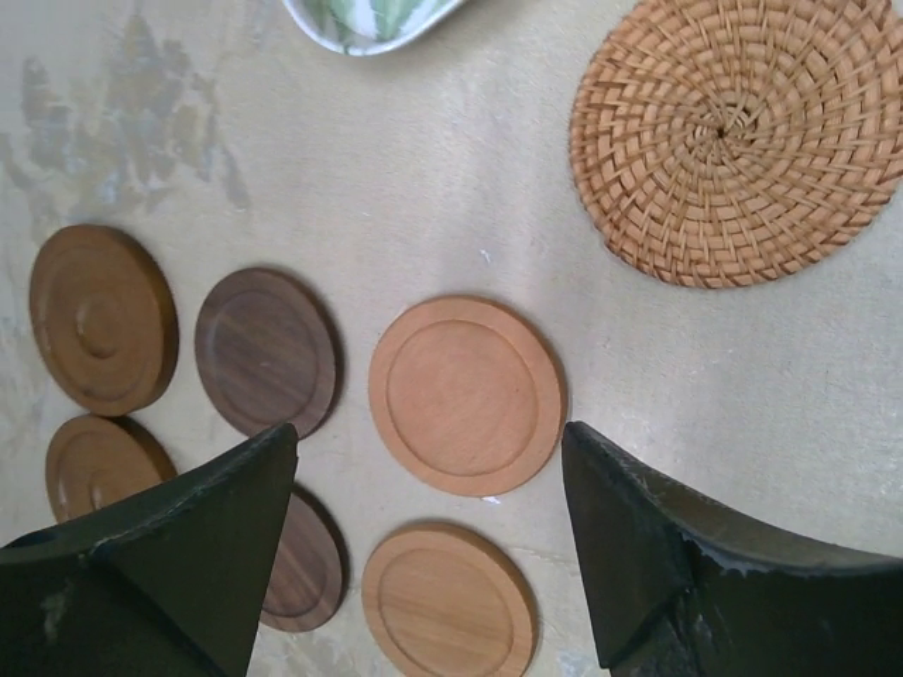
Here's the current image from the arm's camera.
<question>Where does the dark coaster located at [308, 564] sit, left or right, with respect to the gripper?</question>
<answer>Left.</answer>
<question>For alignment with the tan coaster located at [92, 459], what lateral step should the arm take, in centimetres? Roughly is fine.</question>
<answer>Left by 22 centimetres.</answer>
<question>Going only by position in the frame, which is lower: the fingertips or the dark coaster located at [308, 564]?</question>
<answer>The dark coaster located at [308, 564].</answer>
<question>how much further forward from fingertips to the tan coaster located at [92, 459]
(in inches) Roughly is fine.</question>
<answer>4 inches.</answer>
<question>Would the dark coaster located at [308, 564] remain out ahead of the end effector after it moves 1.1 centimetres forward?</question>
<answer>Yes.</answer>
